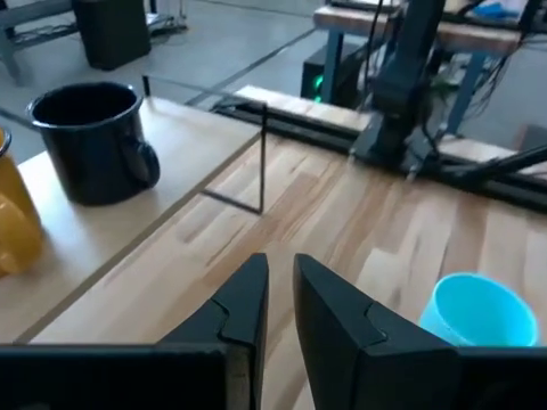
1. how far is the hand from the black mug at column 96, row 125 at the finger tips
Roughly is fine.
It's 26 cm.
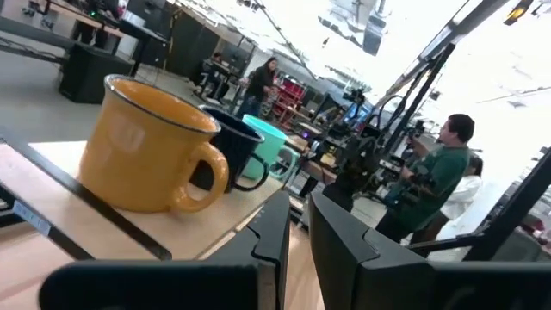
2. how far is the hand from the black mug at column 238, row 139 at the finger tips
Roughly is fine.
It's 25 cm.
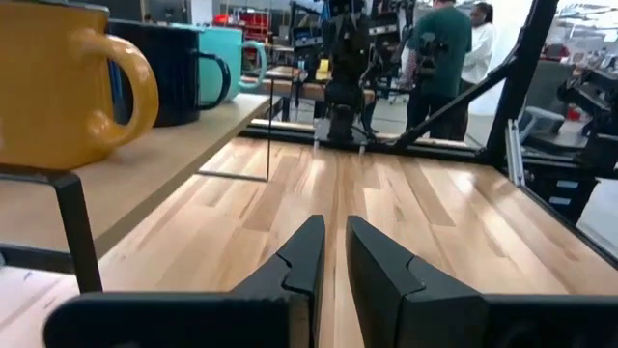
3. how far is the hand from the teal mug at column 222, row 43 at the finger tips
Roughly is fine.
It's 36 cm.
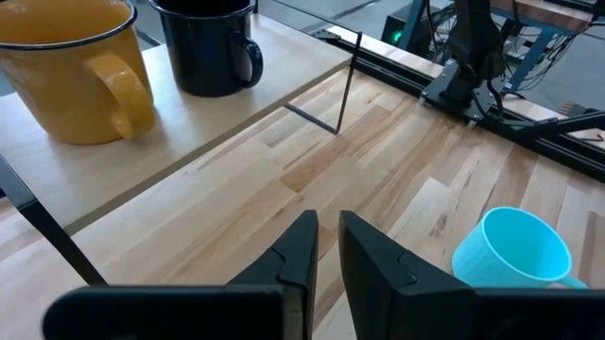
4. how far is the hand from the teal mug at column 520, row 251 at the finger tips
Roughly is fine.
It's 36 cm.
